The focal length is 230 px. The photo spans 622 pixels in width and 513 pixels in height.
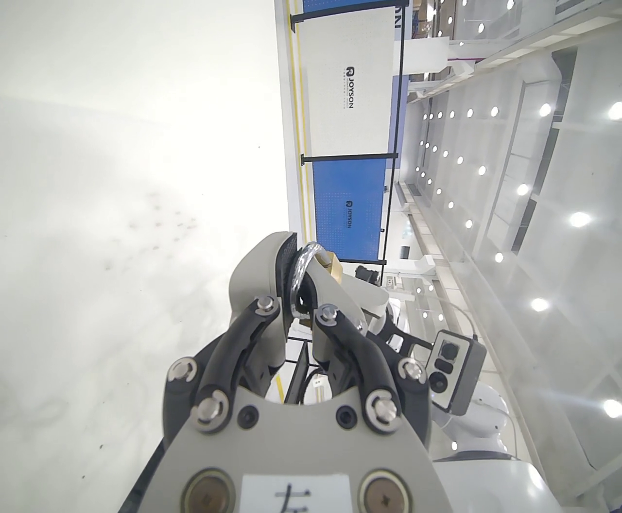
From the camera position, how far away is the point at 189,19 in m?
0.244

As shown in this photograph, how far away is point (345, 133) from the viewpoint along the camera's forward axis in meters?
2.761

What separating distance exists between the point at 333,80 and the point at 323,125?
1.527 feet

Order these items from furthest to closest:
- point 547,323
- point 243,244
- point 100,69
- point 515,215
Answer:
point 515,215
point 547,323
point 243,244
point 100,69

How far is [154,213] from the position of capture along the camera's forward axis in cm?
23.9

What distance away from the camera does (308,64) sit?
246.9cm

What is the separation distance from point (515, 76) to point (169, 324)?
13.228 m

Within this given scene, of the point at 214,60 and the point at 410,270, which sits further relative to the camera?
the point at 410,270

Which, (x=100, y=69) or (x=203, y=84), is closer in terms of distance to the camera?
(x=100, y=69)

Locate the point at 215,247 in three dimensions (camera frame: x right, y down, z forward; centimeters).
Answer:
(-13.3, -1.7, 35.6)

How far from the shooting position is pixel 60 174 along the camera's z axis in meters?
0.154

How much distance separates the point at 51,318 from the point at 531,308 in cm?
1100.2

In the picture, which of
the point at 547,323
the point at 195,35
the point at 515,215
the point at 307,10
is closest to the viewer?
the point at 195,35

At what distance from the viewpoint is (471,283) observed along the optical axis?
957.8cm

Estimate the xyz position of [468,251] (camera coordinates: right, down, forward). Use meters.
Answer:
(7.447, -0.284, 10.174)

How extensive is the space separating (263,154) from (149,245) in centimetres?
33.3

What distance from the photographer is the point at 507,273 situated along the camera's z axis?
859.7cm

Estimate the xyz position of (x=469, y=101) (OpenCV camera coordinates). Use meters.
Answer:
(7.584, -7.114, 9.980)

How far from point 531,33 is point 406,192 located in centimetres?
709.2

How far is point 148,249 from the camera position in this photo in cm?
23.7

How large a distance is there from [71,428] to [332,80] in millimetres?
3176

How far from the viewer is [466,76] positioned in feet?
30.408
